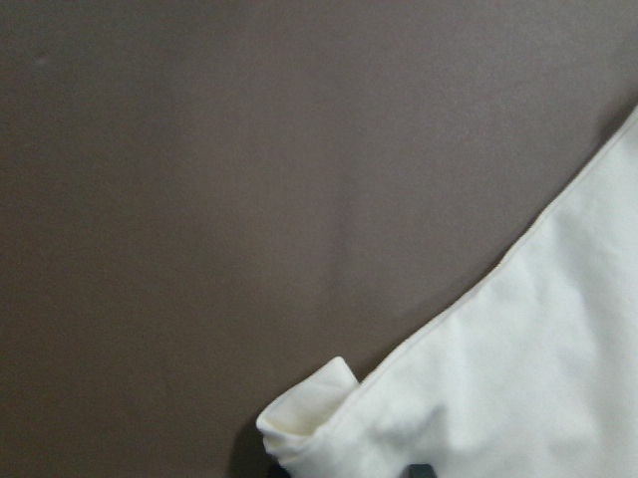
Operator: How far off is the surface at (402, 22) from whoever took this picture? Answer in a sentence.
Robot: The range from the camera to the surface at (402, 22) is 18.4 cm.
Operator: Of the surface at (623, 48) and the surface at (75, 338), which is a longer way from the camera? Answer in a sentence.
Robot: In terms of distance to the camera, between the surface at (623, 48) and the surface at (75, 338) the larger belongs to the surface at (623, 48).
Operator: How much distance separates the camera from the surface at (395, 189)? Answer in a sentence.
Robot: In camera coordinates, the surface at (395, 189) has a depth of 17.6 cm.
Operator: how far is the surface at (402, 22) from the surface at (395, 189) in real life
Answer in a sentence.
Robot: The distance of the surface at (395, 189) from the surface at (402, 22) is about 6.8 cm.
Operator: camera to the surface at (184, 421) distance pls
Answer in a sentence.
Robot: From where the picture was taken, the surface at (184, 421) is about 15.6 cm away.
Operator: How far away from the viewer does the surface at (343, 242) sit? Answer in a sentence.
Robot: Along the camera's viewing axis, the surface at (343, 242) is 17.1 cm out.
